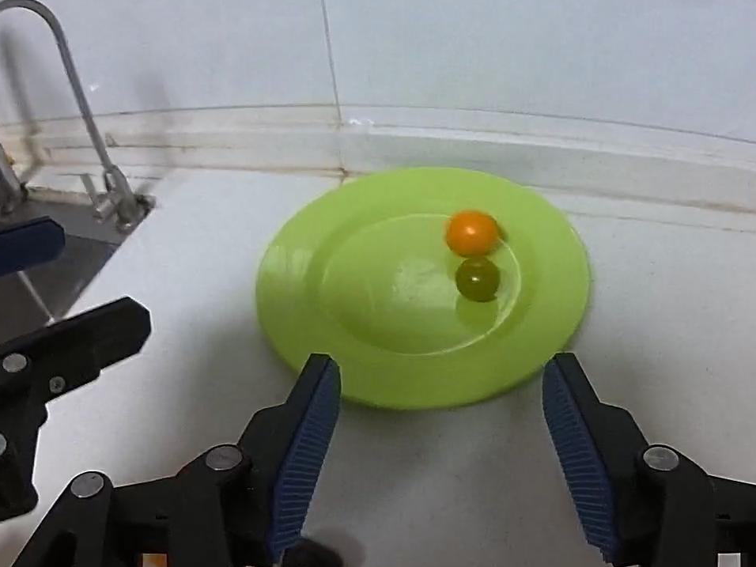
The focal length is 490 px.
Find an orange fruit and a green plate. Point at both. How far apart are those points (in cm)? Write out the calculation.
Orange fruit: pixel (471, 233), depth: about 32.2 cm
Green plate: pixel (357, 276), depth: about 32.7 cm
Gap in the image plane: about 8.2 cm
Depth gap = 32.7 - 32.2 = 0.5 cm
Distance = sqrt(gap in the image plane^2 + depth gap^2) = sqrt(8.2^2 + 0.5^2) = 8.2 cm
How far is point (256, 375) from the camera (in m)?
0.27
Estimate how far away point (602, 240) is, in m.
0.35
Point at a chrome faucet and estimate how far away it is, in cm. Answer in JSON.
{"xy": [115, 201], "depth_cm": 39.5}
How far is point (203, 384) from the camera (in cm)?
26.6
